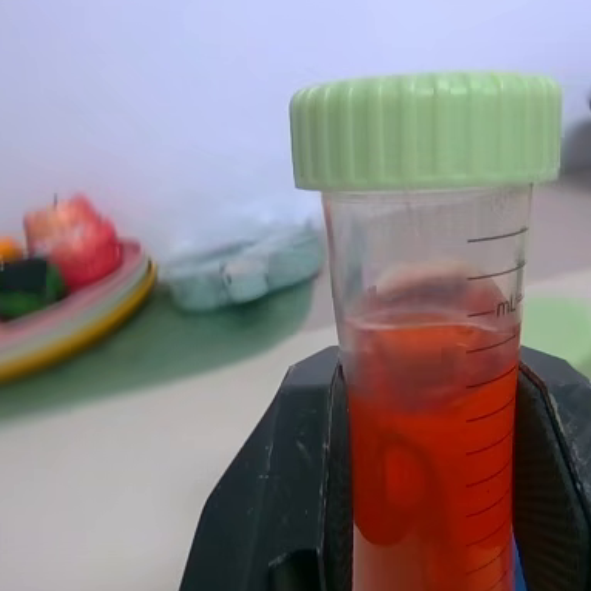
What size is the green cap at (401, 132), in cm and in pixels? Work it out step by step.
Physical size ~ 3.1 cm
Edge pixels: (292, 139), (560, 124)
Apparent size = sqrt((560 - 292)**2 + (139 - 124)**2) = 268 px
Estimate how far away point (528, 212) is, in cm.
7.5
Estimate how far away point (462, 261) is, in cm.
7.1
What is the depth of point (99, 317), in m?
0.459
